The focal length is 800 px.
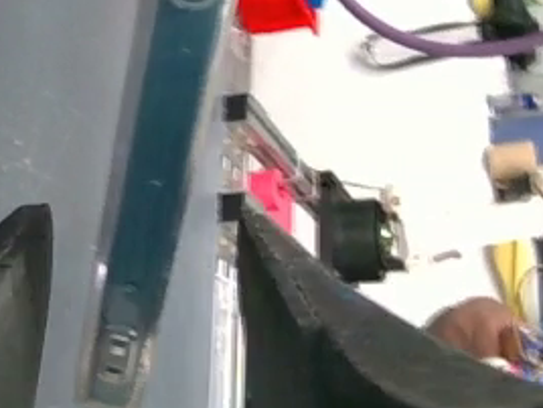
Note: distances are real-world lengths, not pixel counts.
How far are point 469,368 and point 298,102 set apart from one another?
2.42 m

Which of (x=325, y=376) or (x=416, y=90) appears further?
(x=416, y=90)

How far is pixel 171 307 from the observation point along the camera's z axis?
659mm

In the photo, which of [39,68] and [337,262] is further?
[337,262]

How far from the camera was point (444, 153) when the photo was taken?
7.714 ft

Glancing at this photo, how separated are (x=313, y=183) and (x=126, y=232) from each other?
93.1 cm

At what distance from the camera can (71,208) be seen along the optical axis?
51.8 cm

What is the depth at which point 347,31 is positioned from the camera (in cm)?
251.0

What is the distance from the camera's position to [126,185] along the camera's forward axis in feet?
0.33

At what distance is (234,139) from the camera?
0.82 meters

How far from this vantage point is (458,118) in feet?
7.78

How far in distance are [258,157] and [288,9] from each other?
0.541 ft

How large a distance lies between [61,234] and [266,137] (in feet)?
1.28

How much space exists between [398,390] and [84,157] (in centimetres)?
49.3

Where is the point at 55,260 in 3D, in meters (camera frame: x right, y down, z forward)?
(-0.137, 0.036, 0.497)

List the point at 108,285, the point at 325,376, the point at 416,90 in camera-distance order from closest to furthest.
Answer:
the point at 325,376 < the point at 108,285 < the point at 416,90

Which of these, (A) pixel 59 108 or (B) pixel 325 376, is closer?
(B) pixel 325 376

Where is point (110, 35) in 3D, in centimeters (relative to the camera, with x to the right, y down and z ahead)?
(-12.2, -12.8, 58.6)

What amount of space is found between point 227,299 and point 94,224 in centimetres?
25.5

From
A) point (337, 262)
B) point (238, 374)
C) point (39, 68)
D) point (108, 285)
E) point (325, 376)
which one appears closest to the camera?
point (325, 376)

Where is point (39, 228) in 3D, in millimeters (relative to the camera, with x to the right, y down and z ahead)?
(-38, 4, 126)

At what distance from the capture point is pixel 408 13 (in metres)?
2.48

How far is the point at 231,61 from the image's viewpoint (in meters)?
0.85
